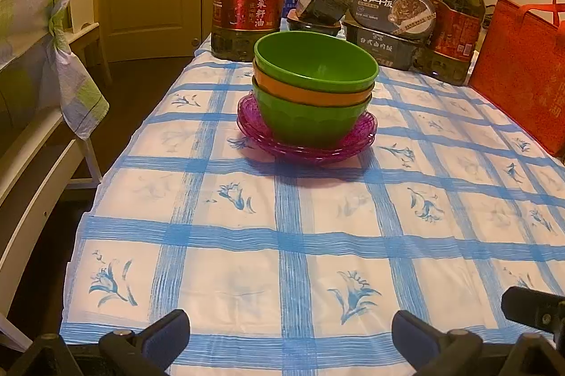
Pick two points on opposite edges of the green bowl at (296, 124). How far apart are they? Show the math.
Actual span ≈ 11.4 cm
Edges: (259, 110), (354, 123)
Apparent span = √((354 − 259)² + (123 − 110)²) = 96 px
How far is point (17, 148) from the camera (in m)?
0.624
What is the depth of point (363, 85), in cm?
33.6
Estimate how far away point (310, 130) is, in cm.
36.8
